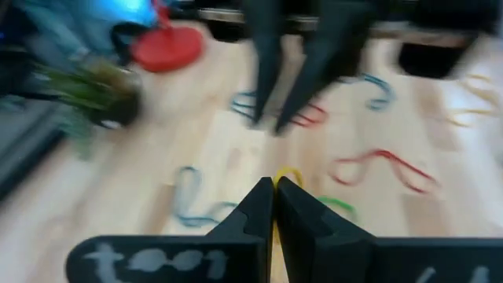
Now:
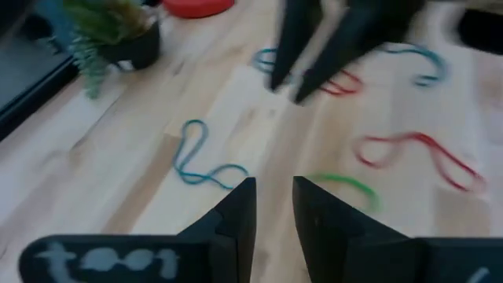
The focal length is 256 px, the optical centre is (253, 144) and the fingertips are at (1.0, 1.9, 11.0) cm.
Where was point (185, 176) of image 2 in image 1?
[186, 221]
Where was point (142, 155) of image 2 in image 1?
[141, 207]
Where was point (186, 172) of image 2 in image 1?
[186, 217]
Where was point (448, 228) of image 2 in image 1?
[417, 229]
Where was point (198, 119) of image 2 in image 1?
[188, 165]
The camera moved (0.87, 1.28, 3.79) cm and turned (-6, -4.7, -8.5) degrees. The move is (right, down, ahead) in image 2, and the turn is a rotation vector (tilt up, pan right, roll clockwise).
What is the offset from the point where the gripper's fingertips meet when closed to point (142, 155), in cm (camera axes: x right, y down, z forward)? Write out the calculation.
In image 1: (141, 207)
Lens distortion: small
Corrected for the turn = (141, 207) rotated by (6, 4.7, 8.5) degrees = (161, 163)
Parallax in x = 161 - 142 = 19 px
Pixels from centre = 161 - 253 = -92 px
Depth = (focal length * move right - pixels from centre * move ahead) / parallax = (256 * 0.87 - (-92) * 3.79) / 19 = (222.72 - (-348.68)) / 19 = 571.4 / 19 = 30.1 cm
Right of the camera = (x - centre x) * depth / focal length = (142 - 253) * 30.1 / 256 = -13.1 cm
Down from the camera = (y - centre y) * depth / focal length = (155 - 144) * 30.1 / 256 = 1.3 cm
Offset = (right, down, depth) - fingertips = (-13.1, 1.3, 30.1) - (1.0, 1.9, 11.0) = (-14.1, -0.6, 19.1) cm
Between the fingers? no
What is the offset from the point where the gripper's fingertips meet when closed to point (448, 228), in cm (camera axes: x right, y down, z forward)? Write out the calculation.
In image 1: (417, 229)
Lens distortion: small
Corrected for the turn = (417, 229) rotated by (6, 4.7, 8.5) degrees = (429, 229)
Parallax in x = 429 - 448 = -19 px
Pixels from centre = 429 - 253 = 176 px
Depth = (focal length * move right - pixels from centre * move ahead) / parallax = (256 * 0.87 - 176 * 3.79) / (-19) = (222.72 - 667.04) / (-19) = -444.32 / (-19) = 23.4 cm
Right of the camera: about 18.1 cm
Down from the camera: about 7.8 cm
Offset = (right, down, depth) - fingertips = (18.1, 7.8, 23.4) - (1.0, 1.9, 11.0) = (17.1, 5.9, 12.4) cm
Between the fingers? no
